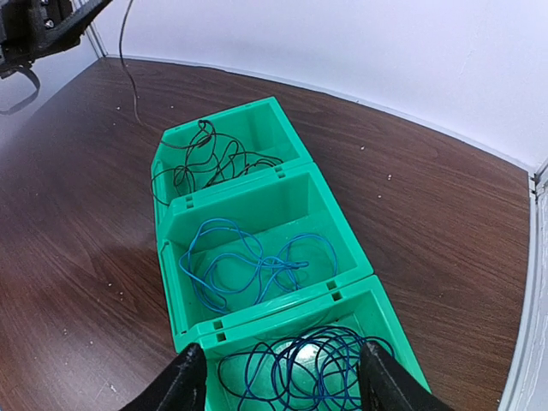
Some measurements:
What is the separation between the fingertips and the green plastic bin at (276,207), in m?
0.211 metres

